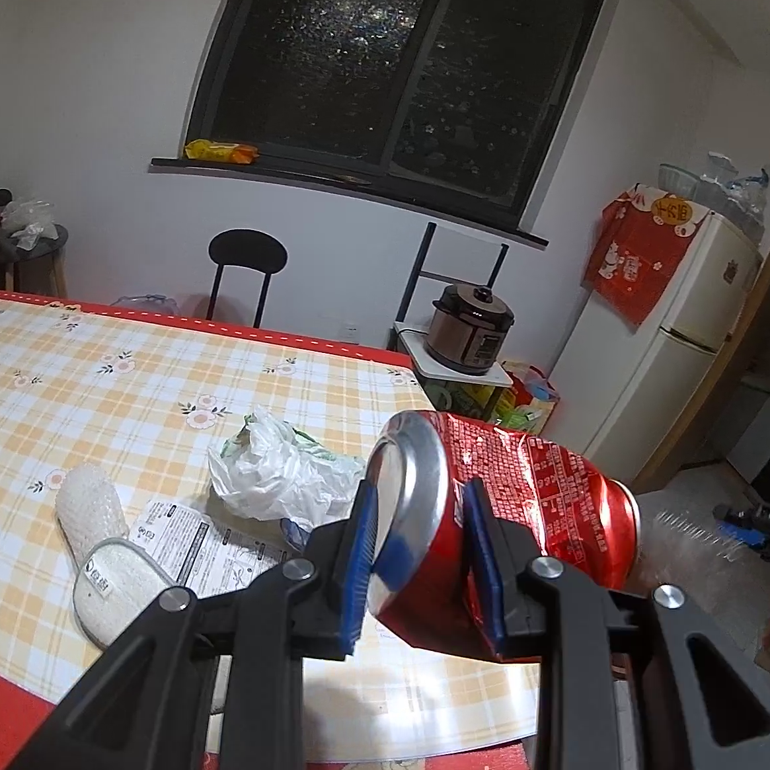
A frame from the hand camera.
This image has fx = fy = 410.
The true width of the brown pressure cooker is 0.255 m.
Between the dented red soda can and the white plastic bag at <267, 474>, the one lying at greater depth is the white plastic bag.
The white plastic bag at <267, 474> and the brown pressure cooker at <469, 325> sit about 1.115 m from each other.
